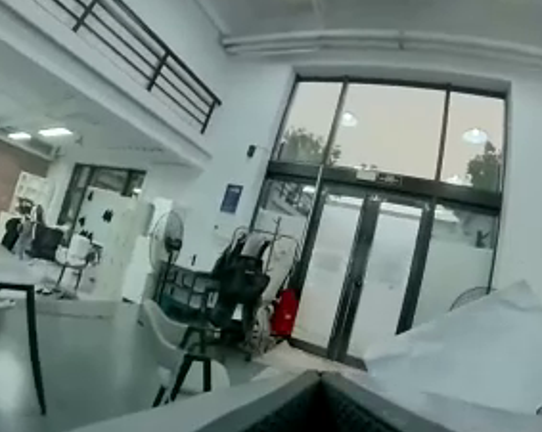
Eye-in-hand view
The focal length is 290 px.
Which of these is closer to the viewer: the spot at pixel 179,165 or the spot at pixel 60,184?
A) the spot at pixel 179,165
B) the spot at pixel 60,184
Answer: A
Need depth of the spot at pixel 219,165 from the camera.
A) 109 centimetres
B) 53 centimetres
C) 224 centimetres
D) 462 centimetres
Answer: D
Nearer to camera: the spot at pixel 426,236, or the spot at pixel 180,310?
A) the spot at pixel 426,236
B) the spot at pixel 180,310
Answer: A
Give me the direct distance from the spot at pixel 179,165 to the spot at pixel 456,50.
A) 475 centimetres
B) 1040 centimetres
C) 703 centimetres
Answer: A
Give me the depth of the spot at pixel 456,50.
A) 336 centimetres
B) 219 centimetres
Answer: A
